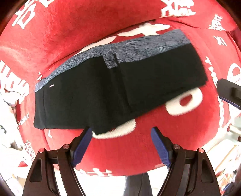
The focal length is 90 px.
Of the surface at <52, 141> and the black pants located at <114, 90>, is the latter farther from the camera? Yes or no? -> No.
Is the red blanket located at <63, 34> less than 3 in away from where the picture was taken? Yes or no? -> No.
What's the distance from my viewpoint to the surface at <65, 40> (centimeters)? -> 19.5 cm.
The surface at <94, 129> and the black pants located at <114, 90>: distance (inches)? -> 4.2 in.
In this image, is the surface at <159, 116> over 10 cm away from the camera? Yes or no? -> Yes.
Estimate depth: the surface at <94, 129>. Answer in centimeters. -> 21.5 cm.
